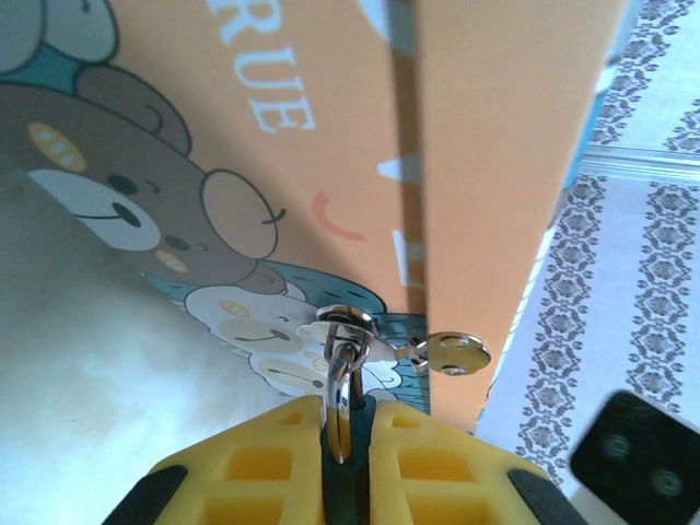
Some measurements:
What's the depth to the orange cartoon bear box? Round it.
Roughly 5 cm
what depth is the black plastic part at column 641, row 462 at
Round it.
Roughly 16 cm
